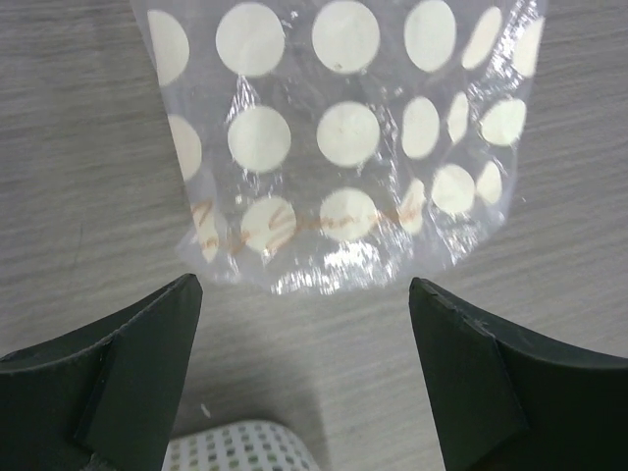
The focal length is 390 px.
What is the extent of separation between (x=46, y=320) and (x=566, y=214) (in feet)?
1.29

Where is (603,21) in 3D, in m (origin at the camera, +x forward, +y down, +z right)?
(0.292, -0.165, 0.221)

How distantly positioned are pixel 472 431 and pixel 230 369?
209mm

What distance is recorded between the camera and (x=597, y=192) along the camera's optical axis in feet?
1.07

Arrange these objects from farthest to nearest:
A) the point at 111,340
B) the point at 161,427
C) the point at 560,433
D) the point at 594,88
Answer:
the point at 594,88 > the point at 161,427 > the point at 111,340 > the point at 560,433

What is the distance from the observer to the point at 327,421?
0.996ft

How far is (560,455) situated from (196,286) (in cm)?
12.2

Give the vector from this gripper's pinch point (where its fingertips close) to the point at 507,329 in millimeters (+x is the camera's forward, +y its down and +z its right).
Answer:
(-56, 4, 50)

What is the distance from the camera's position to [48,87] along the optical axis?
207 mm

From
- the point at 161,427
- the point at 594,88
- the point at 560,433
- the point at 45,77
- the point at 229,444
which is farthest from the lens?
the point at 594,88

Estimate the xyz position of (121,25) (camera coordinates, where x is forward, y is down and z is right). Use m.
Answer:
(0.209, -0.117, -0.106)

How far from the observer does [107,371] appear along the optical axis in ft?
0.27

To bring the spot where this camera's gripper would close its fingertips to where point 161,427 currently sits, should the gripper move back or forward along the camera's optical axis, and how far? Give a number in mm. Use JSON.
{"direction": "back", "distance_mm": 39}

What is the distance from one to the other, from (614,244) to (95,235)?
42.1cm

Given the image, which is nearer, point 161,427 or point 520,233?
point 161,427

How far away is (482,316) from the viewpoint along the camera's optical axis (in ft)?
0.34

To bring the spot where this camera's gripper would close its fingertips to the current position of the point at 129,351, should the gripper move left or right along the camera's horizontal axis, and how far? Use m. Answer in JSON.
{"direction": "left", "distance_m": 0.041}

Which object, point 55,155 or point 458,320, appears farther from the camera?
point 55,155

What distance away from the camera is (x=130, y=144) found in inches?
8.80

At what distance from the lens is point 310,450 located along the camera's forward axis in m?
0.31

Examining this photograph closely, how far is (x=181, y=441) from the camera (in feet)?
0.88

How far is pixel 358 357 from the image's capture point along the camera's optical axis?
11.75 inches

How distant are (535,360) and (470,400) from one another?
3.1 cm

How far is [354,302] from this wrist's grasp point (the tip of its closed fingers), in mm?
145

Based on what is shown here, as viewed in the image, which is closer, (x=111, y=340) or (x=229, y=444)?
(x=111, y=340)

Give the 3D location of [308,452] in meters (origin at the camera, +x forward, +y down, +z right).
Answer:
(0.286, 0.161, -0.005)

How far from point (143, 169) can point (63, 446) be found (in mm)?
187
